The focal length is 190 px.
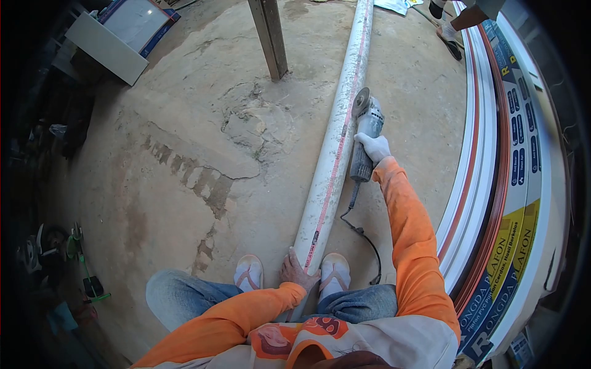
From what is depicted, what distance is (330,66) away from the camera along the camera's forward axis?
25.04 inches

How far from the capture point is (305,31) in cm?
65.5

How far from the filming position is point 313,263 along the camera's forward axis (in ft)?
1.627

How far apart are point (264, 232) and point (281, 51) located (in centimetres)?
60.9

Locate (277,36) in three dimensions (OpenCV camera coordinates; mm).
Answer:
(-62, -465, 432)

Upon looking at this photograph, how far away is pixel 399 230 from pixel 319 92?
54.4 cm

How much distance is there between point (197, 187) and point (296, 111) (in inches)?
18.22

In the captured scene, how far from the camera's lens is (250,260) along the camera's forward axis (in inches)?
22.80

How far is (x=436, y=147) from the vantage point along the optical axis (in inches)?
22.60

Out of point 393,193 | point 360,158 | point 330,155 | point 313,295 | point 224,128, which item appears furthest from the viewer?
point 224,128

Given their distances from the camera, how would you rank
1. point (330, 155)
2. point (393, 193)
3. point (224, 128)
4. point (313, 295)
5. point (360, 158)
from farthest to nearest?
point (224, 128)
point (313, 295)
point (330, 155)
point (360, 158)
point (393, 193)

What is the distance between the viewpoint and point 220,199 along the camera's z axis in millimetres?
630

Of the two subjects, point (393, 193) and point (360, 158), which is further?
point (360, 158)

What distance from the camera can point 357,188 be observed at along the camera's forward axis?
1.506ft

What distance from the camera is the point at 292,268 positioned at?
47.6cm

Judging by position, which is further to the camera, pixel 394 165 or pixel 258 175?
pixel 258 175

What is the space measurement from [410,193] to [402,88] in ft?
1.718

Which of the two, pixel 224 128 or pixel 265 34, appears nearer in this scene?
pixel 265 34

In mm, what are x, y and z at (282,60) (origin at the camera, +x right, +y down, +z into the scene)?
(-56, -450, 546)

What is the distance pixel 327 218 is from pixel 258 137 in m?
0.343

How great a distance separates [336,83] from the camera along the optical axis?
2.077ft

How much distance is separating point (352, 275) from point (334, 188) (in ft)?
0.999

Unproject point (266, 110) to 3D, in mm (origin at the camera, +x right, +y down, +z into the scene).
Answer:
(-110, -276, 616)
